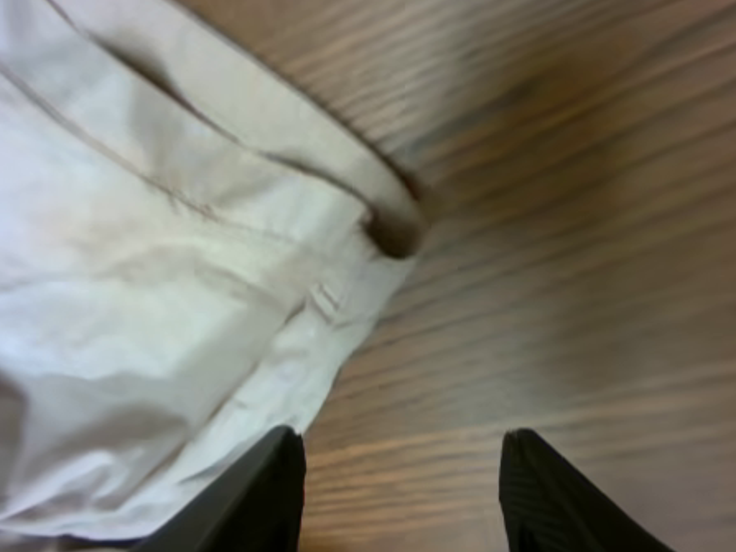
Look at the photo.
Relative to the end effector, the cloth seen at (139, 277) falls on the left.
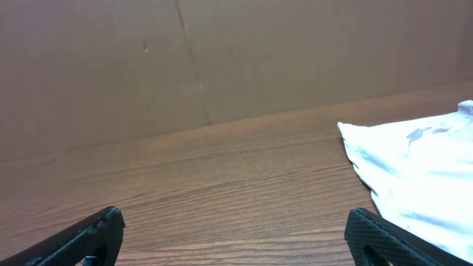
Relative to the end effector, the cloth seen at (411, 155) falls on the right.
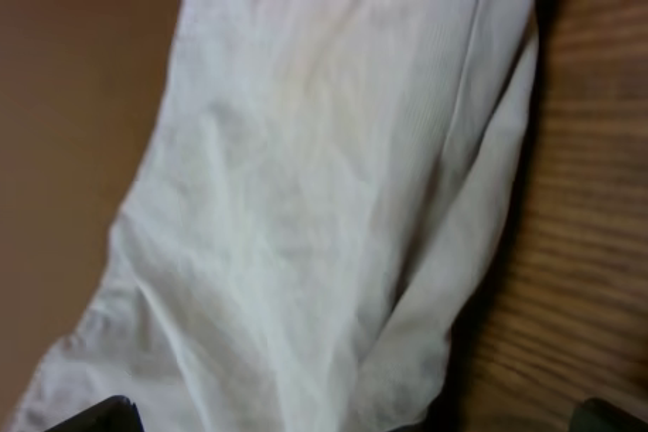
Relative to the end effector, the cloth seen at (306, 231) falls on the left.
